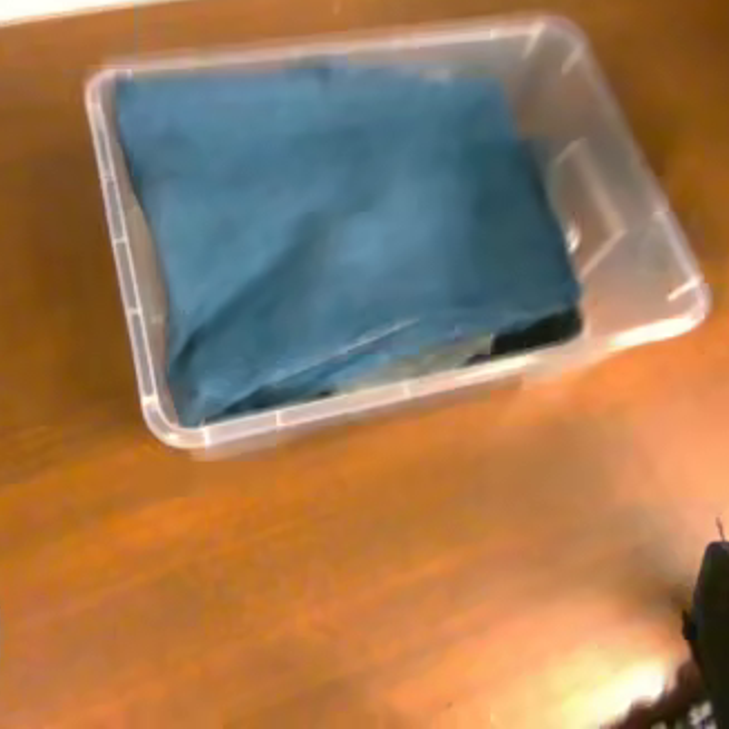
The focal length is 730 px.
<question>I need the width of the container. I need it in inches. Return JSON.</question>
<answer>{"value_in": 15.1}</answer>
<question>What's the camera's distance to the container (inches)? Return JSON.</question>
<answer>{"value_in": 18.8}</answer>
